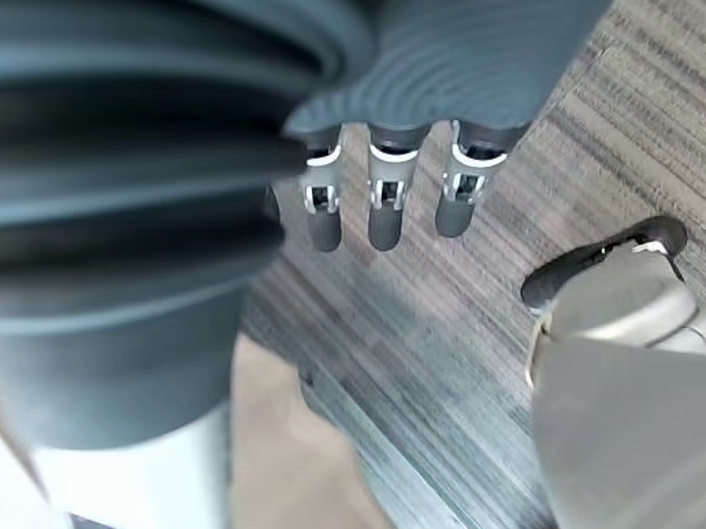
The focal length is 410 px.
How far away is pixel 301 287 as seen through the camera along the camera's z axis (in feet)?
2.328

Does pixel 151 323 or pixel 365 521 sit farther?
pixel 365 521

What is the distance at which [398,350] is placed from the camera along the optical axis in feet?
2.160

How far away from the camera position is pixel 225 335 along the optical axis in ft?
0.225

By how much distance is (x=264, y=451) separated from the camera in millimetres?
368

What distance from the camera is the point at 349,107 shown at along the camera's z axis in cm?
9.5

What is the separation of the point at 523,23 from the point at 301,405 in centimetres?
40.2

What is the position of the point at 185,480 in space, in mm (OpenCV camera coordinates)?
(-31, 40, 72)

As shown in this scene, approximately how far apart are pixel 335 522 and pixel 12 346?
375 millimetres

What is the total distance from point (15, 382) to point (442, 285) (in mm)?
596

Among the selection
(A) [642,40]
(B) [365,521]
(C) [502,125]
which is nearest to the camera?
(C) [502,125]

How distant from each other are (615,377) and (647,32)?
44.3 centimetres

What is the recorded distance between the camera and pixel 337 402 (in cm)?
70.7

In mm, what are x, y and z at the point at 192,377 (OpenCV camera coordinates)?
(-27, 19, 65)

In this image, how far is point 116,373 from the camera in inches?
2.29

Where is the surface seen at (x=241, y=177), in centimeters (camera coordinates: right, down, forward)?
(-1.6, -1.3, 6.1)

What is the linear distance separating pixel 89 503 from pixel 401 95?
0.330 ft

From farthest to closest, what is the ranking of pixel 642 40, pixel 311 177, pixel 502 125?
pixel 642 40 > pixel 311 177 > pixel 502 125

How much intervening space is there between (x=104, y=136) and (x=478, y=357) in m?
0.626

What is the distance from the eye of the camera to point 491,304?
60.0cm

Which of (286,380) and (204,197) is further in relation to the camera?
(286,380)

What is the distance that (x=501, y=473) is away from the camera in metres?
0.619

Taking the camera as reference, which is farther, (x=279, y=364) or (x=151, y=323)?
(x=279, y=364)
